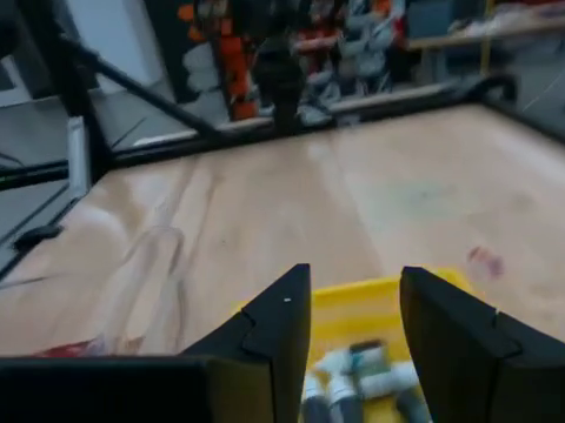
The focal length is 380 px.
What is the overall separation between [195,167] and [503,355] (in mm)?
667

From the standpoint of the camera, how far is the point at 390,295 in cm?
25.4

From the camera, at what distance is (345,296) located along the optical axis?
10.04 inches

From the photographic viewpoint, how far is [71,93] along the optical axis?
0.688 meters

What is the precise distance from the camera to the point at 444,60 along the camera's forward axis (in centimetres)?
242.3

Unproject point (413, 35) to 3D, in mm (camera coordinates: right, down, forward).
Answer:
(742, -996, 2087)

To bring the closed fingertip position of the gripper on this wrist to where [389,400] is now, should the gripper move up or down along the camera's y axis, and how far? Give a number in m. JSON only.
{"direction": "down", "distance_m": 0.099}

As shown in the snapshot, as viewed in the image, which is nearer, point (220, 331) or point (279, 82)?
point (220, 331)

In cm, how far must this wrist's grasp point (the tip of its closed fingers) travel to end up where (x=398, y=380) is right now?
15.7

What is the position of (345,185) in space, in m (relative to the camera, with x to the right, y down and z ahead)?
(0.087, -0.036, 0.515)

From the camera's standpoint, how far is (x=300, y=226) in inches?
17.53

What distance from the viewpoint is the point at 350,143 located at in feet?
2.123

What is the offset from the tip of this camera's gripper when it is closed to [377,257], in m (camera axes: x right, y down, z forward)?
(0.072, 0.026, 0.256)

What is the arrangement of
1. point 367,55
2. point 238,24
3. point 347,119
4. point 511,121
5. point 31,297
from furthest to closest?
1. point 367,55
2. point 347,119
3. point 511,121
4. point 238,24
5. point 31,297

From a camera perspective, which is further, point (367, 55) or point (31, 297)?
point (367, 55)

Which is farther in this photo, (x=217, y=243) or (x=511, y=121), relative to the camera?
(x=511, y=121)

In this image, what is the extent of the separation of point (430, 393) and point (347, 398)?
0.158 meters

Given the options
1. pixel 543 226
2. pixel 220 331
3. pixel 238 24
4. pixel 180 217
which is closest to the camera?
pixel 220 331

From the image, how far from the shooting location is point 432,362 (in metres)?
0.080

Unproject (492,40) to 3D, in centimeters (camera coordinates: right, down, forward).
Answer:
(118.5, -96.9, 203.8)

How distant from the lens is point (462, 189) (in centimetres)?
44.4

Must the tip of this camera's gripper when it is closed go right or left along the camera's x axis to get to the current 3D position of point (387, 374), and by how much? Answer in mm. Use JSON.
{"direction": "right", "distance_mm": 45}

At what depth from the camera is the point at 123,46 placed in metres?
4.340

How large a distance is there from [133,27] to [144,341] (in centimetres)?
465.4

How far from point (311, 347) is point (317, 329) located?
0.015 meters

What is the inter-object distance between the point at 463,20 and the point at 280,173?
229.2 cm

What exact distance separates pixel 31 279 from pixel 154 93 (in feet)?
1.254
